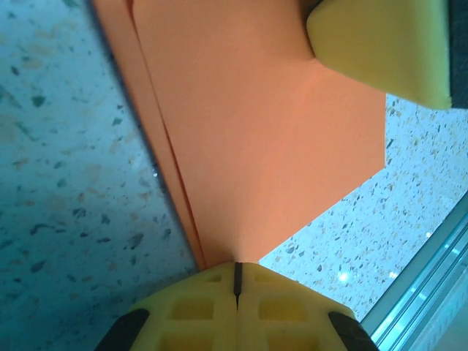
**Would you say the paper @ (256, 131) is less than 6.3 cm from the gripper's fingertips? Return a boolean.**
True

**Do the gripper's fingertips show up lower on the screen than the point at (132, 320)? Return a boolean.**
False

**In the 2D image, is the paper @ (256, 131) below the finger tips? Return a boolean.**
False

